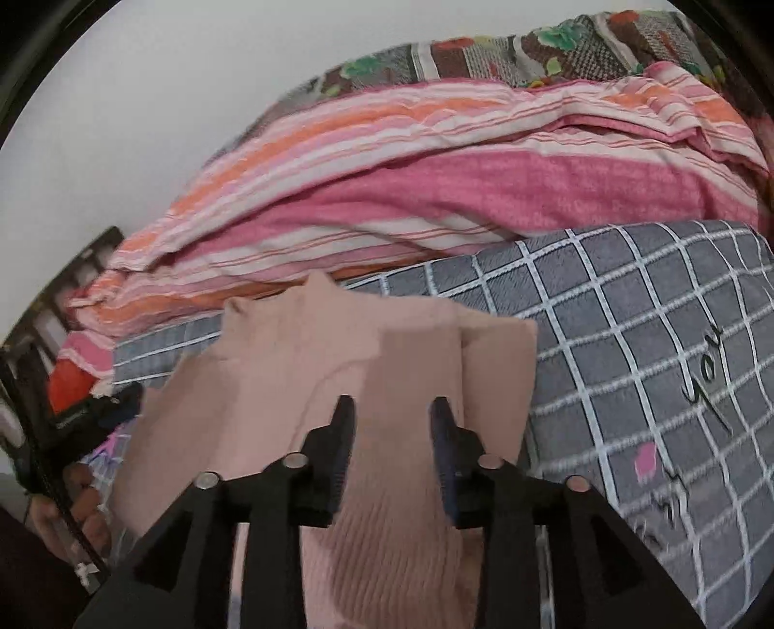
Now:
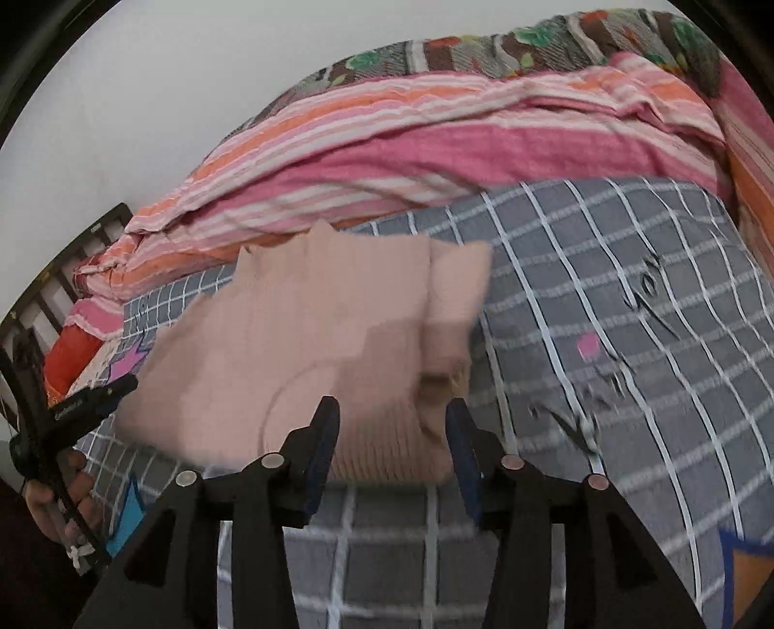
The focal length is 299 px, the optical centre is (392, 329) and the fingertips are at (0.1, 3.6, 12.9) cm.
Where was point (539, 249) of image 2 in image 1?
[591, 324]
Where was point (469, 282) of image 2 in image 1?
[509, 369]
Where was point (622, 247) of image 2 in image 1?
[682, 319]
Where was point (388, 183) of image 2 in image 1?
[399, 226]
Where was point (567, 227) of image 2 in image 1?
[622, 293]
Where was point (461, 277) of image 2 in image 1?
[497, 361]
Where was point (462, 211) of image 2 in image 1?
[494, 266]
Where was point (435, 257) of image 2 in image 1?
[462, 329]
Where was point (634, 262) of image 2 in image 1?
[696, 341]
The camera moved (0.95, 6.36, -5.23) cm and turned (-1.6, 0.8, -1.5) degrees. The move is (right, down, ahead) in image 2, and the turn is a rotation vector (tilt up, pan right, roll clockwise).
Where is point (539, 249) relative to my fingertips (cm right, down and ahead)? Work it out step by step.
In image 1: (591, 324)
Lens distortion: too large to triangulate
Depth: about 22.9 cm
Right of the camera: about 12.7 cm
Down from the camera: about -6.9 cm
From the fingertips = (right, down, depth) - fingertips = (12.7, -6.9, 22.9) - (0.1, 3.6, 12.9) = (12.6, -10.5, 10.0) cm
If I closed now, would that point be between the fingertips? no
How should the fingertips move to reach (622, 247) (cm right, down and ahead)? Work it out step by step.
In image 1: (682, 319)
Lens distortion: too large to triangulate
Depth: about 19.0 cm
Right of the camera: about 19.4 cm
Down from the camera: about -6.9 cm
From the fingertips = (right, down, depth) - fingertips = (19.4, -6.9, 19.0) - (0.1, 3.6, 12.9) = (19.3, -10.5, 6.1) cm
If I closed now, would that point be between the fingertips? no
